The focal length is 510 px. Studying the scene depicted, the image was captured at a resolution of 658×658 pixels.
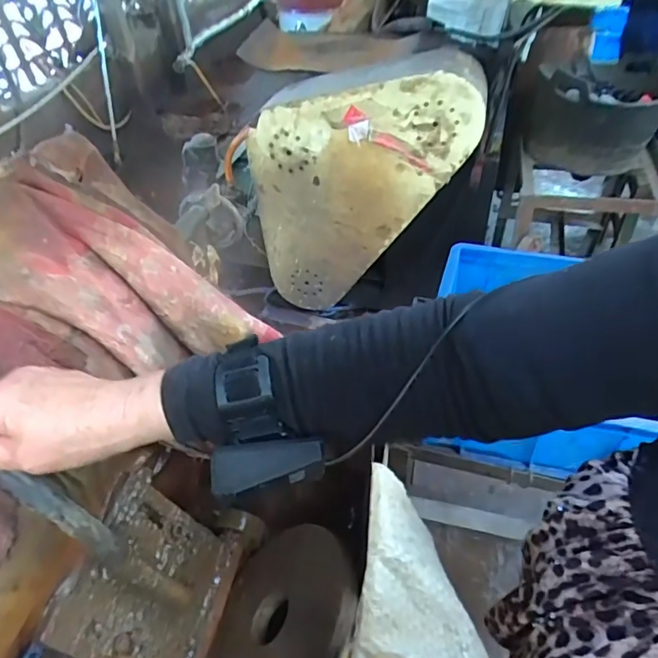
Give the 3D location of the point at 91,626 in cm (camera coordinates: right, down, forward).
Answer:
(-20.1, 25.1, 42.9)

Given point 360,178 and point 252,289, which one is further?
point 252,289

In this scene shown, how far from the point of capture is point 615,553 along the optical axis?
0.725 ft

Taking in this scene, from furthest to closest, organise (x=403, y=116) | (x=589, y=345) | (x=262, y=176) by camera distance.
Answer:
(x=262, y=176) > (x=403, y=116) > (x=589, y=345)

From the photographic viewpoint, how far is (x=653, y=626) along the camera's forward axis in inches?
7.77

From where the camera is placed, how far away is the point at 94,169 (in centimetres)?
55.3

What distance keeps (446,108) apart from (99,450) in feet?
3.648

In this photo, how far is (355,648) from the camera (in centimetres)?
48.2

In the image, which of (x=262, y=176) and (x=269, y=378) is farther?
(x=262, y=176)

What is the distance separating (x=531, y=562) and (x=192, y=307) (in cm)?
39.5

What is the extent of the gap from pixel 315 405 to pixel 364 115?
1033 millimetres

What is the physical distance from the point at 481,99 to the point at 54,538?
1.181 metres

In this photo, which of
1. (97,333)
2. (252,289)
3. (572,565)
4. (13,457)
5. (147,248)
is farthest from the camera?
(252,289)

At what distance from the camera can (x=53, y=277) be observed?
457 mm

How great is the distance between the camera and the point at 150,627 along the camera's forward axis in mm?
474

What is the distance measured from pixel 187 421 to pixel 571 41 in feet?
6.661

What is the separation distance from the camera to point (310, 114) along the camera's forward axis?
122.7 cm

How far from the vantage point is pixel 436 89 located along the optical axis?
114.0 cm

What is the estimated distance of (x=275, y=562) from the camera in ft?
1.842

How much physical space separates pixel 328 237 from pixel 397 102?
426 mm

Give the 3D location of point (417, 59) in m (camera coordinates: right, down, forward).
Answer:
(0.217, -0.661, 1.247)

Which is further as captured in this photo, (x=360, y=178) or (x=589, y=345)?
(x=360, y=178)

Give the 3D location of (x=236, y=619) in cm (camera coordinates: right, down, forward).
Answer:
(-10.0, 31.4, 54.8)
